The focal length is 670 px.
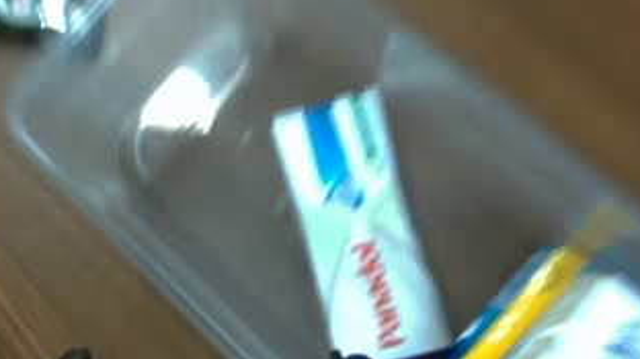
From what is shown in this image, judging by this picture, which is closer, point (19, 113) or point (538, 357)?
point (538, 357)

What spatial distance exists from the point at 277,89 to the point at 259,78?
0.011 m

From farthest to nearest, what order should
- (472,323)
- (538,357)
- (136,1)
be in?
(136,1), (472,323), (538,357)

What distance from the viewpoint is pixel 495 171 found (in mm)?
342

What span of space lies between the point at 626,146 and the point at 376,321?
0.495ft

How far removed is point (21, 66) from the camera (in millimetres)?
354

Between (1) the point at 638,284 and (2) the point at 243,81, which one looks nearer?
(1) the point at 638,284

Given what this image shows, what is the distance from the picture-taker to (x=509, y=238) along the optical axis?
338 millimetres

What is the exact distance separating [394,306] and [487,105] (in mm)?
114

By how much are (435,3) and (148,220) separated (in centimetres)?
18.8

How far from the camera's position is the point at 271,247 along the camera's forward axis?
34.0 centimetres

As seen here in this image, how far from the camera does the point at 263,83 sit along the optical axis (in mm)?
349

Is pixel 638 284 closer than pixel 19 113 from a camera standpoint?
Yes

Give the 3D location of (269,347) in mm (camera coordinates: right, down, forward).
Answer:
(-26, 83, 335)

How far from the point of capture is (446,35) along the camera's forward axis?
351mm

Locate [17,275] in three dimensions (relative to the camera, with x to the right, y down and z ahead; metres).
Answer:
(-0.162, 0.052, 0.341)

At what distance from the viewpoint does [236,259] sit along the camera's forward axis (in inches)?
13.38

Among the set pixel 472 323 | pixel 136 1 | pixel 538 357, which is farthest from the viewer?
pixel 136 1

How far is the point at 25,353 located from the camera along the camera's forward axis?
0.337 m

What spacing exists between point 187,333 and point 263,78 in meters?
0.137

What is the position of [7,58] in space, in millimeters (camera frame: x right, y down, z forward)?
(-178, -69, 355)

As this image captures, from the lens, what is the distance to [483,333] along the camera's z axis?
0.308 metres

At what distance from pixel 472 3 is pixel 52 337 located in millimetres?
280
